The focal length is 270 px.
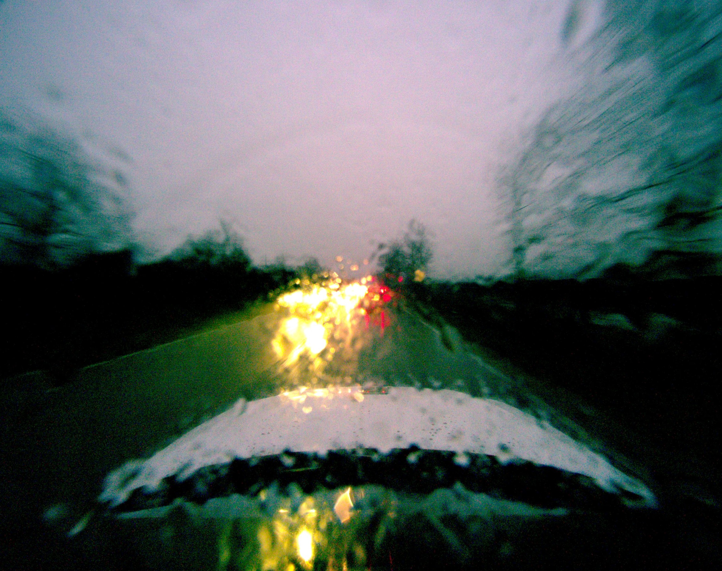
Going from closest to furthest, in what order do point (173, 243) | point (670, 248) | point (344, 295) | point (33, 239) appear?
point (670, 248) → point (33, 239) → point (173, 243) → point (344, 295)

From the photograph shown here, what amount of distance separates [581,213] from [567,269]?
2.58m

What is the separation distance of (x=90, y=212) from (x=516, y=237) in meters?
18.1

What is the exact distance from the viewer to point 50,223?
972cm

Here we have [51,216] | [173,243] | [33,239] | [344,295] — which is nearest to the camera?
[51,216]

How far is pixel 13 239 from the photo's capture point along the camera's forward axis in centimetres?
907

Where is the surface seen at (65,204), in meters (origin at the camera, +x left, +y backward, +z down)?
(10.34, -9.29, -2.68)

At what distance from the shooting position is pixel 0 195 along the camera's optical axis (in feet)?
26.7

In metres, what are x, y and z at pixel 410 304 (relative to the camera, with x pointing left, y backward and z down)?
(-3.41, -20.47, 1.54)

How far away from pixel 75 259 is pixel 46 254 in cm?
82

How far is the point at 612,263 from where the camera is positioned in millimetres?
6868

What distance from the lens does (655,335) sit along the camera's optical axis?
6.50 metres

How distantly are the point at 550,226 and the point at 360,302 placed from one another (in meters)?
12.1

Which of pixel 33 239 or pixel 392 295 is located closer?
pixel 33 239

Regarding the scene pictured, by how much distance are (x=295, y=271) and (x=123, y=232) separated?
80.4 ft

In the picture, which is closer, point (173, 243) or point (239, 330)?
point (239, 330)

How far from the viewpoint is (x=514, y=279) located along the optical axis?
481 inches

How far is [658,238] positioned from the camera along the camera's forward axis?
5750 mm

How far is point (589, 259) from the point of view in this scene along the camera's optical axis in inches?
337

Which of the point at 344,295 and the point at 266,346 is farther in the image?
the point at 344,295

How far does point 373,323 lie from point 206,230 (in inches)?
534

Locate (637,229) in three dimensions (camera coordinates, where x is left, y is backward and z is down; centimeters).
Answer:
(-584, -581, -116)

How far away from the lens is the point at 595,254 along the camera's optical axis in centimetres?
704
